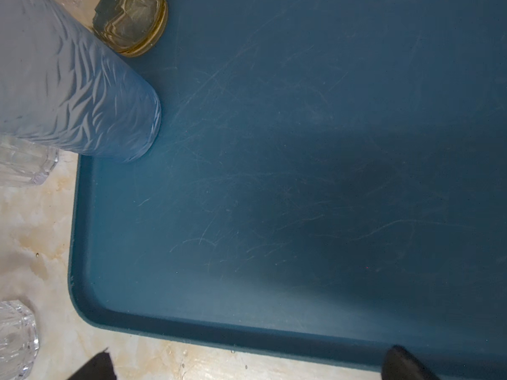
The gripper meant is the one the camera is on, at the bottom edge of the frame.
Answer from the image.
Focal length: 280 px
Right now, the dark teal tray located at <380, 182> is 121 millimetres from the gripper tips.
